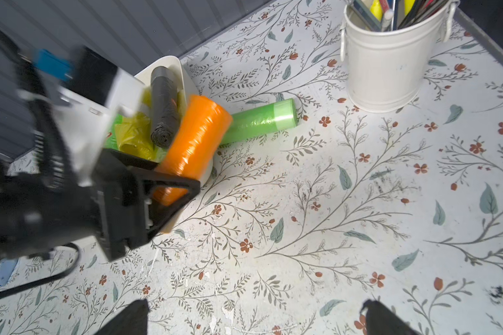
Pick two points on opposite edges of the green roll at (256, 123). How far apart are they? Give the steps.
Real span ~ 4.1 cm
Edges: (253, 108), (260, 135)
Span in pixels = sqrt((260 - 253)**2 + (135 - 108)**2) = 28 px
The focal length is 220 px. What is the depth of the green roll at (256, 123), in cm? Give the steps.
Distance = focal length * real span / span in pixels = 220 * 4.1 / 28 = 32.2 cm
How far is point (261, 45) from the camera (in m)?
0.443
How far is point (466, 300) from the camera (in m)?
0.211
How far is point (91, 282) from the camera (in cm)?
39.6
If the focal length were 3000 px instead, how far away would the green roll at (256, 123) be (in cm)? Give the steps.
Distance = focal length * real span / span in pixels = 3000 * 4.1 / 28 = 439.3 cm
